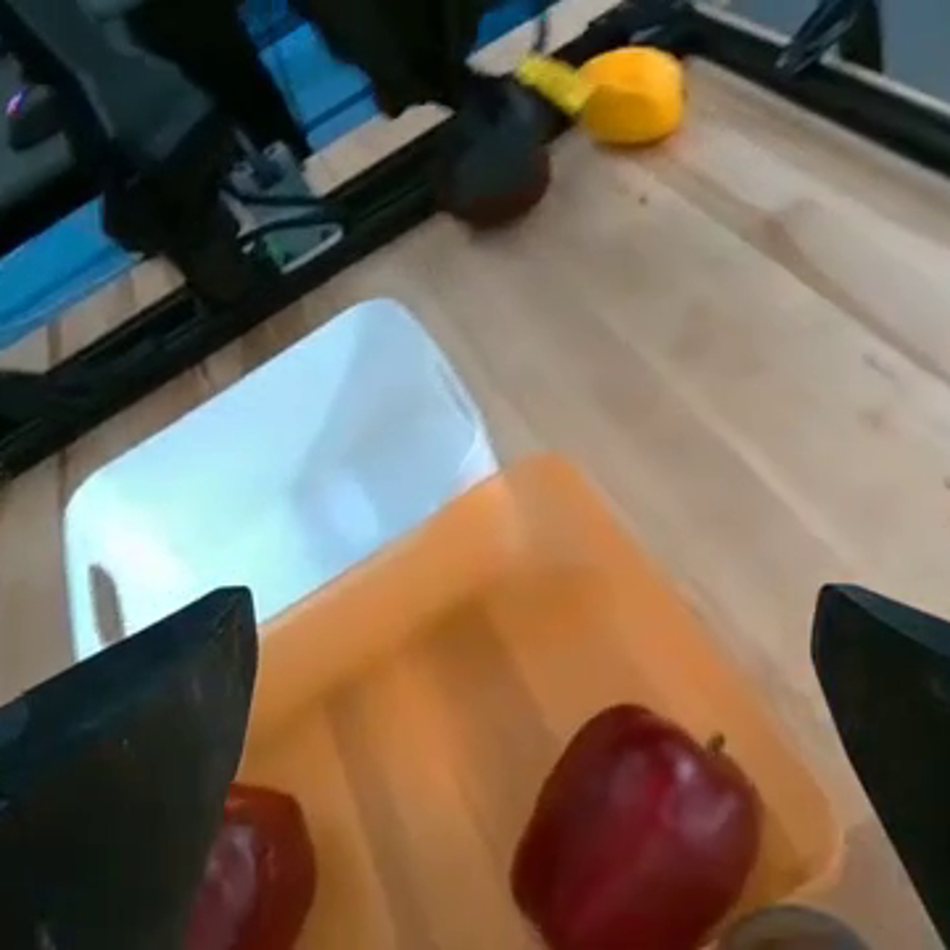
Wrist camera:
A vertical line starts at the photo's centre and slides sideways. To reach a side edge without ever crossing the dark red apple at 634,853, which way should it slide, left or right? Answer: Left
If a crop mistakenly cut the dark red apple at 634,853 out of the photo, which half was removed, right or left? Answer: Right
